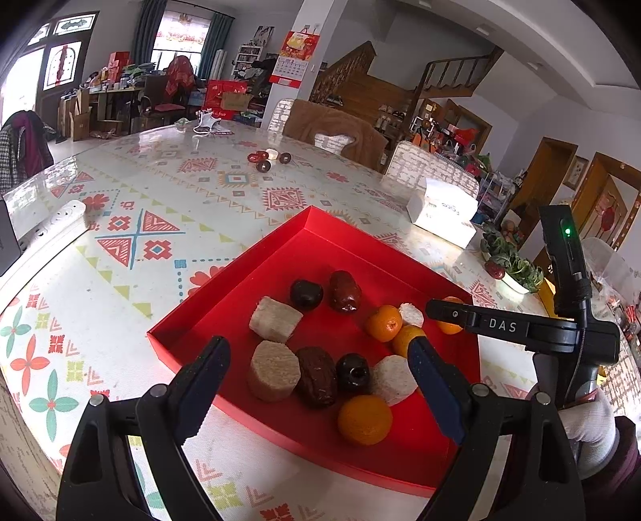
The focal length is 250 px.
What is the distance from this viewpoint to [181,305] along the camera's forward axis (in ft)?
0.47

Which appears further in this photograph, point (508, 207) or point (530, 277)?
point (508, 207)

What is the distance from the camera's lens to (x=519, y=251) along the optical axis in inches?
100.09

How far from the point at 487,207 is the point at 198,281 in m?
4.34

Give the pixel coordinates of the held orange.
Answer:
(451, 327)

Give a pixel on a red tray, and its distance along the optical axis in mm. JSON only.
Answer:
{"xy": [309, 225], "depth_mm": 310}

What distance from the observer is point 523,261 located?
0.43 metres

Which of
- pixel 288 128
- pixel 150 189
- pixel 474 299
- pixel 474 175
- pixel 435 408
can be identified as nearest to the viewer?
pixel 435 408

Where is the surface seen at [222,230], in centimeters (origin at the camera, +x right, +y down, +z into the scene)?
(-11.3, -4.6, 26.8)

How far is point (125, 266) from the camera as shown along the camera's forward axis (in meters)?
0.18

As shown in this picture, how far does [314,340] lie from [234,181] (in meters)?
0.30

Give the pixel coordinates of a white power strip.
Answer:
[44, 237]

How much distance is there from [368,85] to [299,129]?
377.9 cm

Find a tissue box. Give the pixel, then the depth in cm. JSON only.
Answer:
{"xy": [443, 215], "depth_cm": 43.7}

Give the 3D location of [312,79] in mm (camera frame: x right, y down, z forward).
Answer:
(-80, -2117, 2148)

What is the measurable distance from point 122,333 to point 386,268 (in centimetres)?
28.6

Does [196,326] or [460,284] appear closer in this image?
[196,326]

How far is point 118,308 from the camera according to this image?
15.1cm

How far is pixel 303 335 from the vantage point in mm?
197

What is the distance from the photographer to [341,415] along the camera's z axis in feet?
0.44

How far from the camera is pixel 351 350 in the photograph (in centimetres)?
19.9
